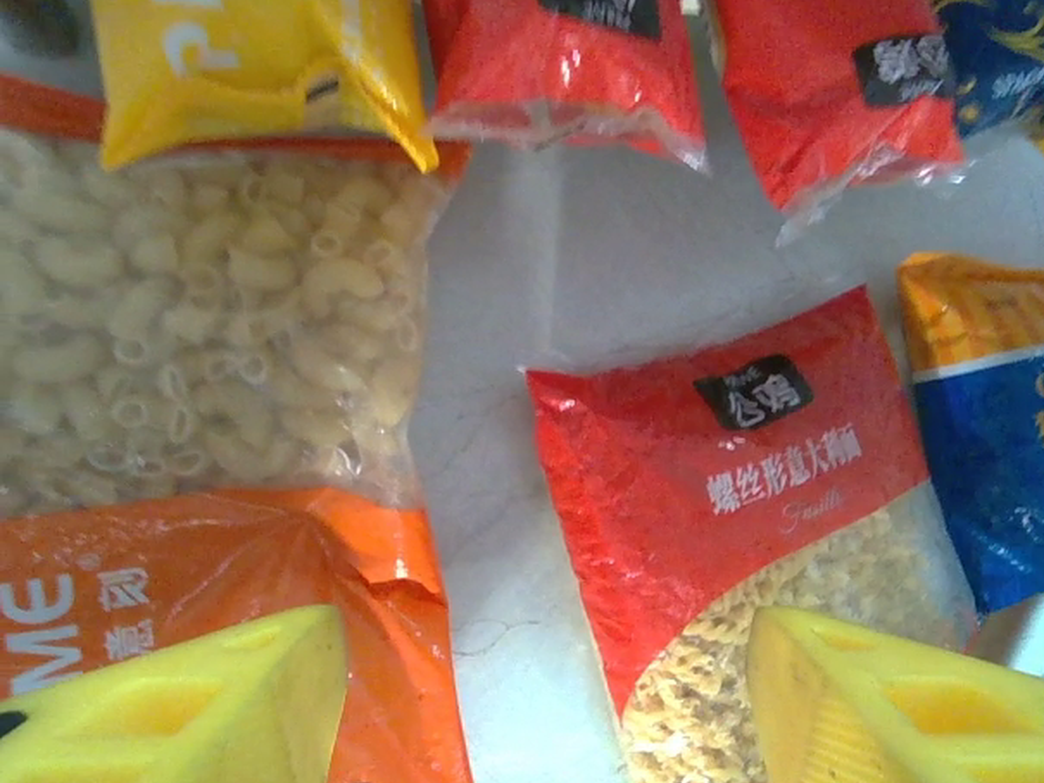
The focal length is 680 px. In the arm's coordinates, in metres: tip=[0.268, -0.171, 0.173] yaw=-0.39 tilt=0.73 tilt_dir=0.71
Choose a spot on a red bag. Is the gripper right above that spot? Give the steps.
Red bag: at (725, 471)
Going straight down, the gripper lands at: (394, 572)
Gap right in the picture ≈ 0.109 m
Gap up in the picture ≈ 0.030 m
Picture right, in the arm's axes = (cos(yaw), sin(yaw)) = (cos(-0.39), sin(-0.39)) = (0.925, -0.380)
Picture up, in the arm's axes = (-sin(yaw), cos(yaw)) = (0.380, 0.925)
Move = gap right × picture right + gap up × picture up = 0.109 × (0.925, -0.380) + 0.030 × (0.380, 0.925) = (0.112, -0.014) m
New position = tip + move = (0.268, -0.171) + (0.112, -0.014) = (0.380, -0.185) m
Distance to move = √(0.112² + (-0.014)²) = 0.113 m
Lined up (within 0.02 m)? 0.113 ≥ 0.02, so no
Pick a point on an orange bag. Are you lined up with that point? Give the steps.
Orange bag: at (207, 385)
Going straight down, the gripper lands at: (394, 572)
Gap right in the picture ≈ -0.053 m
Gap up in the picture ≈ 0.051 m
Picture right, in the arm's axes = (cos(yaw), sin(yaw)) = (cos(-0.39), sin(-0.39)) = (0.925, -0.380)
Picture up, in the arm's axes = (-sin(yaw), cos(yaw)) = (0.380, 0.925)
Move = gap right × picture right + gap up × picture up = -0.053 × (0.925, -0.380) + 0.051 × (0.380, 0.925) = (-0.030, 0.067) m
New position = tip + move = (0.268, -0.171) + (-0.030, 0.067) = (0.238, -0.104) m
Distance to move = √((-0.030)² + 0.067²) = 0.073 m
Lined up (within 0.02 m)? 0.073 ≥ 0.02, so no
